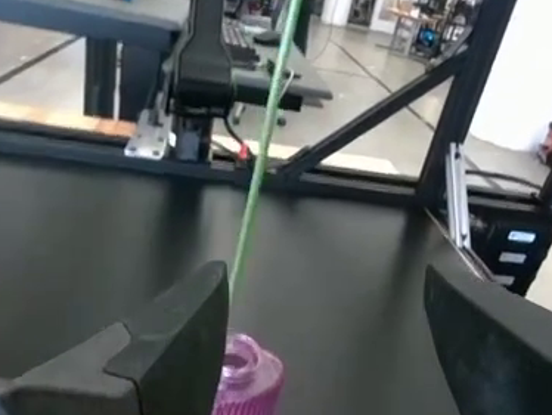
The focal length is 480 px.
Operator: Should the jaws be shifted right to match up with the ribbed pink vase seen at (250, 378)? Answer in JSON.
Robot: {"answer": false}
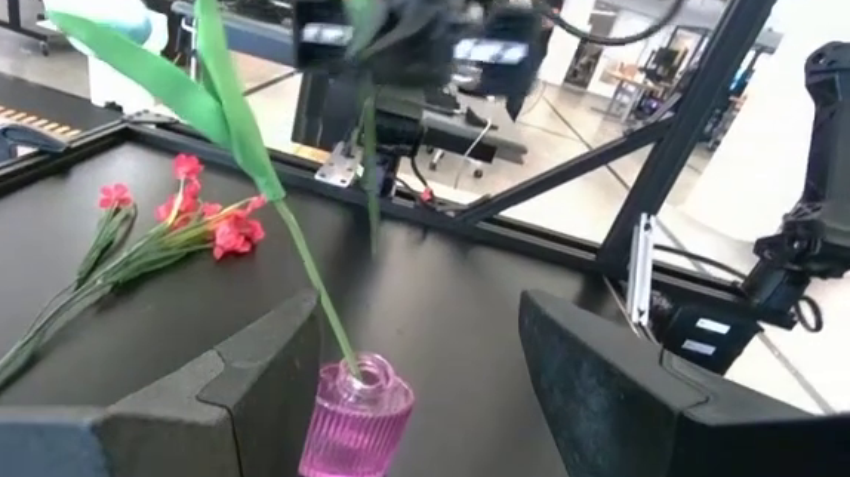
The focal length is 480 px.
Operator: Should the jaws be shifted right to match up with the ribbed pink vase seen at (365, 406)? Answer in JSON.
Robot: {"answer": false}
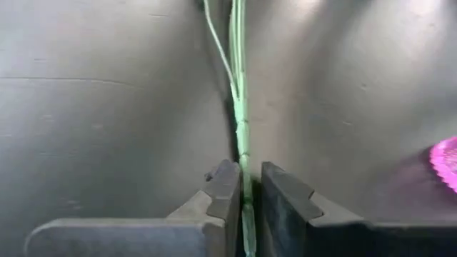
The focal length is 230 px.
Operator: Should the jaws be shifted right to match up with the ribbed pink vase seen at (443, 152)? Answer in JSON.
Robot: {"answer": true}
